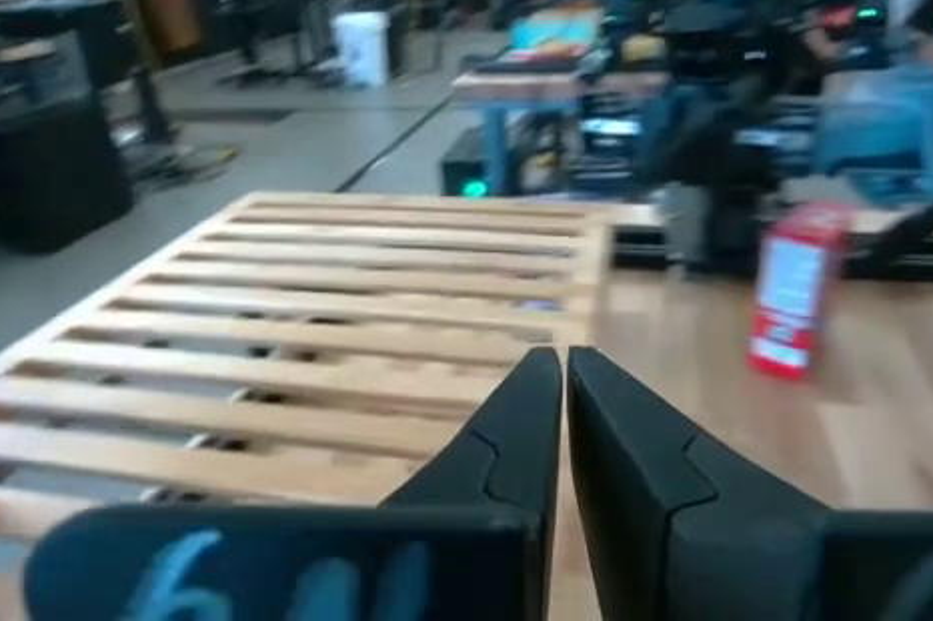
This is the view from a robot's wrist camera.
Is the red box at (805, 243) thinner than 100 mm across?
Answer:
Yes
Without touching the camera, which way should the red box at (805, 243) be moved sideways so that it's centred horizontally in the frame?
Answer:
left
